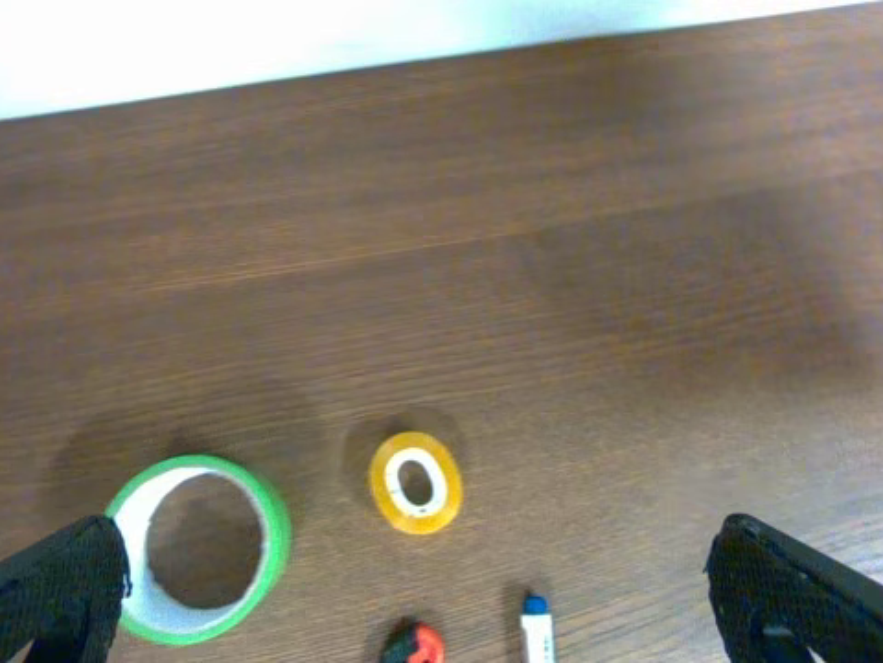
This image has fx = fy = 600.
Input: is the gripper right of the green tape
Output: Yes.
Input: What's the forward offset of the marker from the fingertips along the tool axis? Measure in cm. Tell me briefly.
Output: 16.1 centimetres in the pointing direction.
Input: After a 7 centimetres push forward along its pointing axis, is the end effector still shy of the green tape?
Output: Yes.
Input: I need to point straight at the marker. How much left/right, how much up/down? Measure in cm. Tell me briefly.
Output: 6.3 centimetres right and 21.5 centimetres down.
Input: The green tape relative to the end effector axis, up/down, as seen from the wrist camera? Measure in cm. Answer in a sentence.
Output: That's 18.7 centimetres down, gripper frame.
